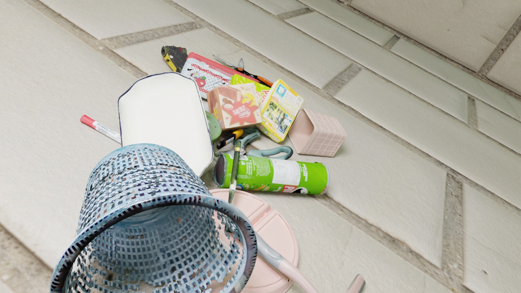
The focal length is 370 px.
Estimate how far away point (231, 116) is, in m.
0.903
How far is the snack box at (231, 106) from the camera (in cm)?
85.1
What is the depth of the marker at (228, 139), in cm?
80.6
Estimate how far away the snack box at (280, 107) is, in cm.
93.0
